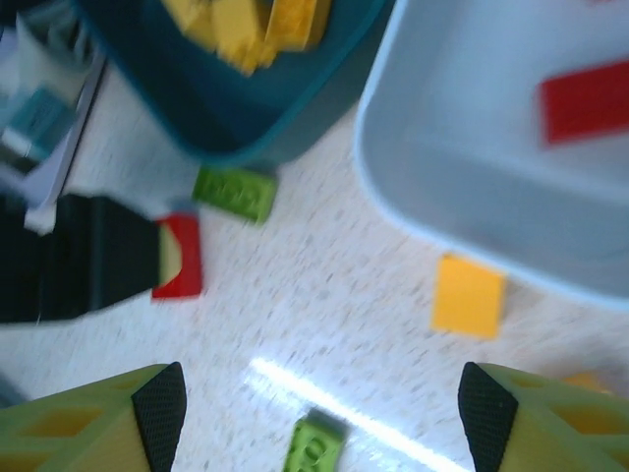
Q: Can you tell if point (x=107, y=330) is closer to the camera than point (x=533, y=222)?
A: No.
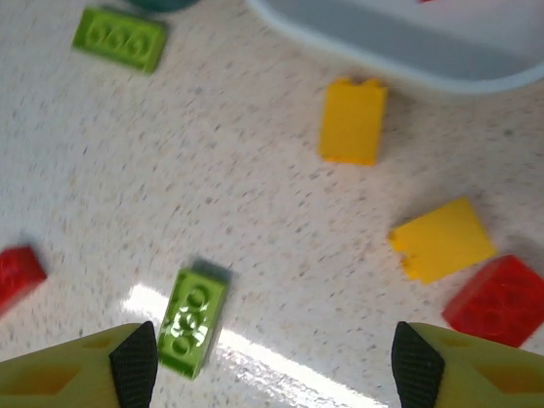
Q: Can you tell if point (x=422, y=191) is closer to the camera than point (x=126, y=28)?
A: Yes.
